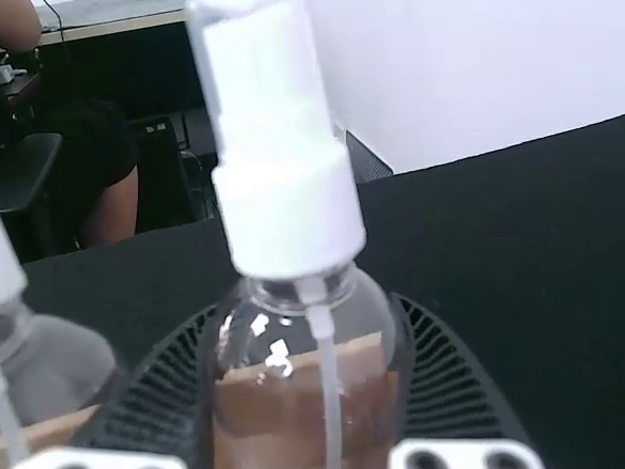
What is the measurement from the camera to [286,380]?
0.313 feet

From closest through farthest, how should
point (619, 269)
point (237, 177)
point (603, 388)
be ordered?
point (237, 177) < point (603, 388) < point (619, 269)

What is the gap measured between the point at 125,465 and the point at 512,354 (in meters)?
0.160

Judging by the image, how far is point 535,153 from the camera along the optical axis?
31.0cm

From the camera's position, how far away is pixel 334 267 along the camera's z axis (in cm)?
9.3

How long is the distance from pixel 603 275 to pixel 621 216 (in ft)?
0.177

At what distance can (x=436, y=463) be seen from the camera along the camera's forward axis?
0.245ft

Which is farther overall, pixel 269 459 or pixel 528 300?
pixel 528 300

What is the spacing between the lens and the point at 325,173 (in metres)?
0.086

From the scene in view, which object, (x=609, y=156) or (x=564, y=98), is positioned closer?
(x=609, y=156)

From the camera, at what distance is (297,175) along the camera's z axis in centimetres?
8.4

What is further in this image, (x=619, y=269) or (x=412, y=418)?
(x=619, y=269)

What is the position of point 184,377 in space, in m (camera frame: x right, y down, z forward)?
(-0.024, 0.027, 0.091)

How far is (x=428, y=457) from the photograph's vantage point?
75 mm

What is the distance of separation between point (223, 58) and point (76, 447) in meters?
0.065

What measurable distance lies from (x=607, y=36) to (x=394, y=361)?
0.444 meters

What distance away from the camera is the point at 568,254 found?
237 mm

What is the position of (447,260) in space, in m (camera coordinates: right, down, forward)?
(0.065, 0.012, 0.235)

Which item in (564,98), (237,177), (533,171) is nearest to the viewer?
(237,177)

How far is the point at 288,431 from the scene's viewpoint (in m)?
0.097

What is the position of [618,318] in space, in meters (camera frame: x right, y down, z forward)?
(0.127, 0.035, 0.204)

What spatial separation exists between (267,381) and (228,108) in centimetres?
5.2

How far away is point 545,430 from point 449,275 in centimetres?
7.9
